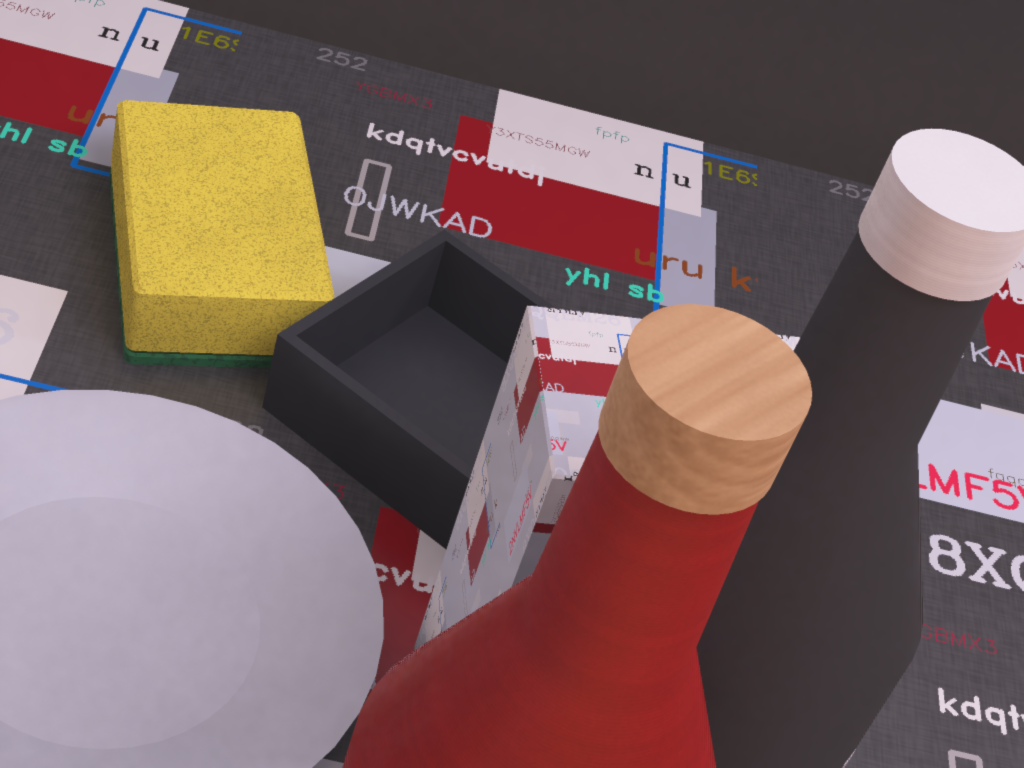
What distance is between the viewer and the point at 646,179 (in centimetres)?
83.8

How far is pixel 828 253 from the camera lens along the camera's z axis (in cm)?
83.1

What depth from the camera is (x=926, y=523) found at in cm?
72.0

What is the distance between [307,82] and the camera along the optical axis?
2.719ft

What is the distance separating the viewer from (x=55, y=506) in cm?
61.7

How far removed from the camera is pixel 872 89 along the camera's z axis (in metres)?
0.962

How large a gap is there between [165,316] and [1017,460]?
1.155 feet

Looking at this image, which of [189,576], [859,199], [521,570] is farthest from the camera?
[859,199]

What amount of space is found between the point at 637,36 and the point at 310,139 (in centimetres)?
22.9

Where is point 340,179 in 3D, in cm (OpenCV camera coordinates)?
(-7.3, -8.7, 78.5)

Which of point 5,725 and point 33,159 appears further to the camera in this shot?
point 33,159

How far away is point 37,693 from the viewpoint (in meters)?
0.564

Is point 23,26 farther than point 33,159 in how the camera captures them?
Yes

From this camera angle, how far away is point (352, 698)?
1.888ft

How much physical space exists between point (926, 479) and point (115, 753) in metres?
0.347

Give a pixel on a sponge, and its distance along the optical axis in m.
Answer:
(212,233), 0.682 m

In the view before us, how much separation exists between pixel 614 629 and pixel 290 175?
44.0cm

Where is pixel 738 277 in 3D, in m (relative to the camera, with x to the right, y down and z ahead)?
(0.099, -0.046, 0.803)
